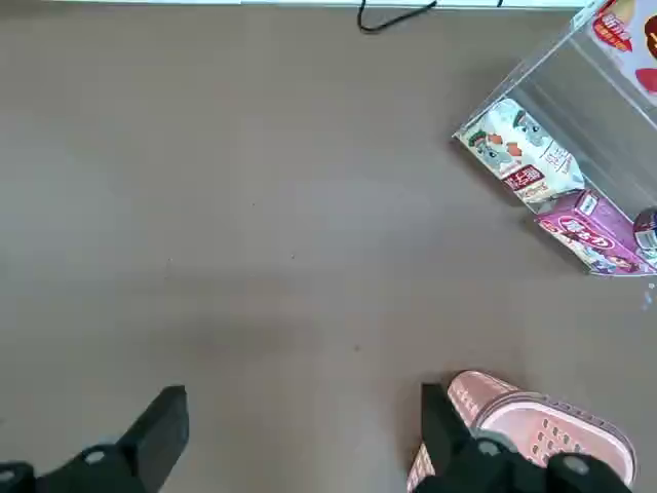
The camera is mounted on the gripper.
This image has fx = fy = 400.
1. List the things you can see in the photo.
Black gripper jaws, a pink basket, a clear container, several colourful packages and a black cord on a grey-brown surface.
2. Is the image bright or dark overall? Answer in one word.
Bright
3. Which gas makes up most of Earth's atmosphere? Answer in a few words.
Nitrogen
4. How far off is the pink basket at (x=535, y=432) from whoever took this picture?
Relative to the camera, the pink basket at (x=535, y=432) sits at a depth of 623 millimetres.
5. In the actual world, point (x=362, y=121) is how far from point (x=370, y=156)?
The Euclidean distance from point (x=362, y=121) to point (x=370, y=156) measures 55 millimetres.
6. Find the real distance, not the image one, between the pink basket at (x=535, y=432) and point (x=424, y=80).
The vector from the pink basket at (x=535, y=432) to point (x=424, y=80) has a length of 579 millimetres.
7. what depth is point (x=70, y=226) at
The distance between the lens and point (x=70, y=226) is 608 millimetres.
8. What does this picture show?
A robot gripper's dark jaws reach over a plain grey-brown surface with a pink basket at the lower right and a clear container of packaged items at the upper right.
